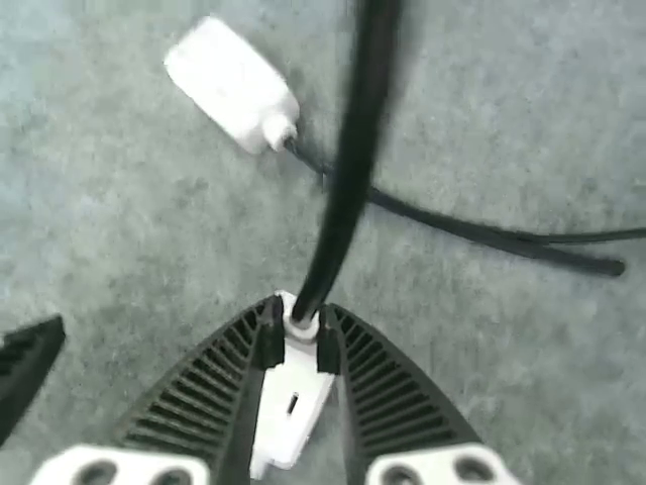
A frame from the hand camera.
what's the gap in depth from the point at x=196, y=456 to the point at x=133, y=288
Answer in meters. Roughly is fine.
0.10 m
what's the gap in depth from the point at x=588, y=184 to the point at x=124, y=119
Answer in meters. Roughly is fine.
0.03 m
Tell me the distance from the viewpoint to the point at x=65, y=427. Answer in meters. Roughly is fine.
0.17 m
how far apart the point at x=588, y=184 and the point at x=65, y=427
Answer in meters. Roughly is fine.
0.21 m
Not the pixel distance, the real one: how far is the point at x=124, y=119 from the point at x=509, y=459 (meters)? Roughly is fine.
0.20 m
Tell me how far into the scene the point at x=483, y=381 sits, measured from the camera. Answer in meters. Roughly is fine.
0.16 m
